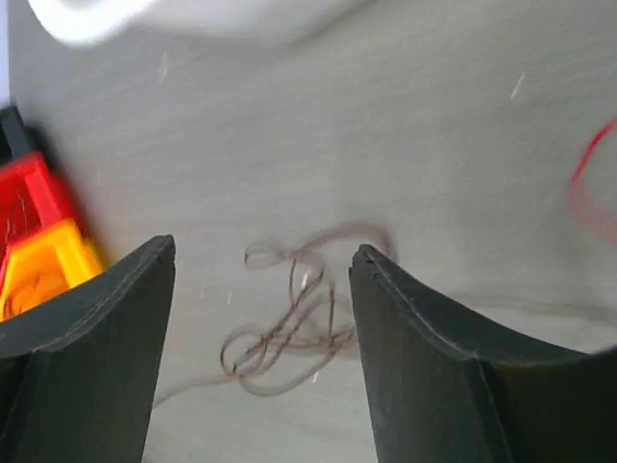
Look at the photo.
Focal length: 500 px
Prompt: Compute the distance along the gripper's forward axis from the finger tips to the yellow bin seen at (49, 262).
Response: 19.8 cm

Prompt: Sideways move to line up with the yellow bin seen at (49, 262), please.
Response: left 23.4 cm

